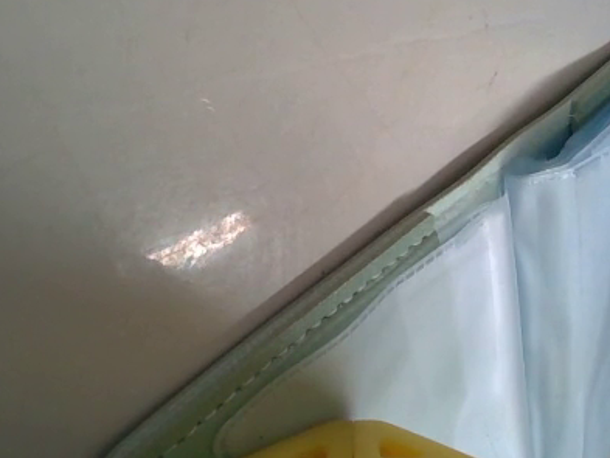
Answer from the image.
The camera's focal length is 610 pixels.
what is distance between the spot at 589,106 and the spot at 235,34
I need it in cm.
roughly 8.2 centimetres
Pick the nearer of the spot at 429,401 and the spot at 59,392.
the spot at 59,392
depth of the spot at 345,242
I need it in cm.
roughly 8.6 centimetres
Which is the closer of the two, the spot at 589,106 or the spot at 235,34?
the spot at 235,34
Checking: how far is the spot at 182,451 from my camera right now? I need it in cm.
roughly 7.4 centimetres
How far apart are the spot at 182,451 and the spot at 59,392 in real space, point to point? I need it in cm.
roughly 1.8 centimetres
Camera-to-spot at 104,145 range? I need it in cm.
roughly 6.0 centimetres
